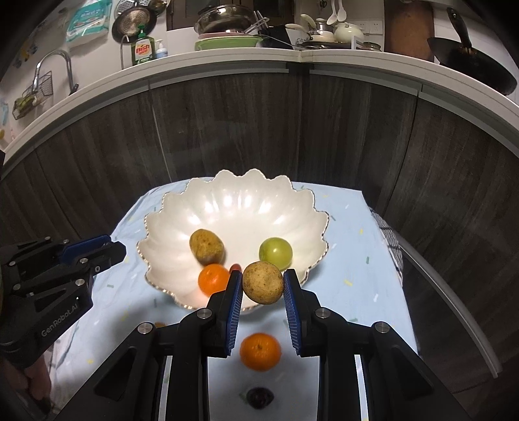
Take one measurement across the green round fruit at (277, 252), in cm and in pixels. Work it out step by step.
Real size ≈ 4.6 cm
Endpoints: (261, 244), (291, 259)
Size in the image = √((291 − 261)² + (259 − 244)²) = 34 px
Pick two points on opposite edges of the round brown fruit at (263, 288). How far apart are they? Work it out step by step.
Real size ≈ 2.5 cm
Endpoints: (263, 261), (263, 304)
Size in the image = 304 − 261 = 43 px
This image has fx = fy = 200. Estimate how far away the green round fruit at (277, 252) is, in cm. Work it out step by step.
Distance from the camera = focal length × real size / size in the image = 200 × 4.6 / 34 = 27.1 cm
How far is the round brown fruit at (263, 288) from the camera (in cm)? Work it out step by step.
Distance from the camera = focal length × real size / size in the image = 200 × 2.5 / 43 = 11.6 cm
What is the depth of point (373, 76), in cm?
29.0
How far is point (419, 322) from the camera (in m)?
0.349
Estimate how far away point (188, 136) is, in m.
0.483
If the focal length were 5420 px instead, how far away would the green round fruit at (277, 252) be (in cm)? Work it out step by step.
Distance from the camera = focal length × real size / size in the image = 5420 × 4.6 / 34 = 733.3 cm
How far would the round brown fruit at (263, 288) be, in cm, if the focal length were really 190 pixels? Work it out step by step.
Distance from the camera = focal length × real size / size in the image = 190 × 2.5 / 43 = 11.0 cm
